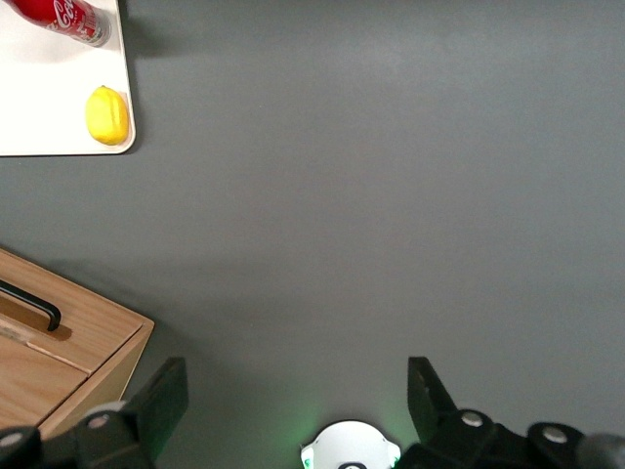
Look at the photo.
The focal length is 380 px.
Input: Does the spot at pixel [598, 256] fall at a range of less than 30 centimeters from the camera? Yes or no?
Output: No
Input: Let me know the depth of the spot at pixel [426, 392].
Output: Roughly 11.2 centimeters from the viewpoint.
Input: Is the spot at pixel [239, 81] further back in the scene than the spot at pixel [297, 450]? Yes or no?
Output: No
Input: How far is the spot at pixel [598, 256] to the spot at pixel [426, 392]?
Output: They're about 67.3 centimeters apart.
